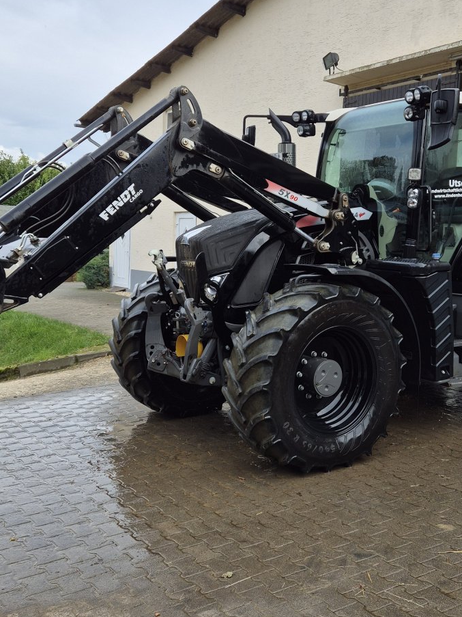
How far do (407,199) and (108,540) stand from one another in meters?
3.33

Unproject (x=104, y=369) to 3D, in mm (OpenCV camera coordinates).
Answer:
(-1506, 733, 8788)

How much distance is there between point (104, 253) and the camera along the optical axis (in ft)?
73.9

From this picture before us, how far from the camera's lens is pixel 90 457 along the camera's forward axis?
5345 millimetres

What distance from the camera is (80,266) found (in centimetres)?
444

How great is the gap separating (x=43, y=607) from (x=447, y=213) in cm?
409

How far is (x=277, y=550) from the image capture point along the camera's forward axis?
371 cm

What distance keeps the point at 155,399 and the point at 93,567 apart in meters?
2.54

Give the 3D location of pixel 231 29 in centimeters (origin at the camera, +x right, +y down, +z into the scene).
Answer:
(3, -565, 1464)

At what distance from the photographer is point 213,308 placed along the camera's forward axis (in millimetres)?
5198

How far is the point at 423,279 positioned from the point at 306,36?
8.62 m

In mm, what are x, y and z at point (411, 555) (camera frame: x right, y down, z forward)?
(907, 1243, 3576)

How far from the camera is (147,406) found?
6267 millimetres

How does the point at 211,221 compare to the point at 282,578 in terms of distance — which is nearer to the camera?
the point at 282,578

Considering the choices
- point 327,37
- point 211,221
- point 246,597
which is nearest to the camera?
point 246,597

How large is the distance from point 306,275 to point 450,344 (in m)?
1.32

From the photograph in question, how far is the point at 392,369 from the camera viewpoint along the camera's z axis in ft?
16.0

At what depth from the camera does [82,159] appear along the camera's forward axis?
4.51 meters

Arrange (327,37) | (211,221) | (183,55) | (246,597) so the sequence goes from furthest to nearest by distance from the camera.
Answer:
(183,55), (327,37), (211,221), (246,597)

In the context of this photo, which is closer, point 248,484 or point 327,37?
point 248,484

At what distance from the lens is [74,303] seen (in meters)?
17.5

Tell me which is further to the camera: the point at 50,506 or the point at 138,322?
the point at 138,322

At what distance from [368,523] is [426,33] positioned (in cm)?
816
